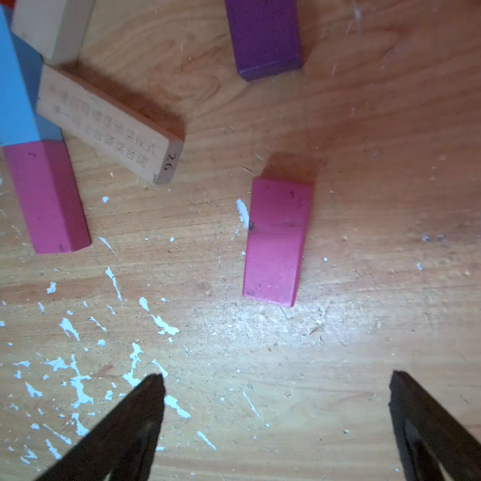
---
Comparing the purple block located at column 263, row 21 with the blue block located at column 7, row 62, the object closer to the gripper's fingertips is the purple block.
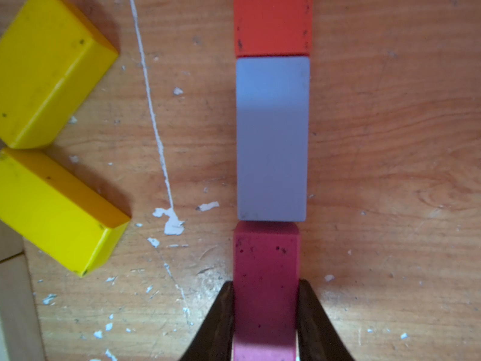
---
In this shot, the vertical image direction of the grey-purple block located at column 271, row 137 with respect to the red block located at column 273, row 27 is down.
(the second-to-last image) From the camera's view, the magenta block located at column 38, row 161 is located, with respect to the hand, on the left.
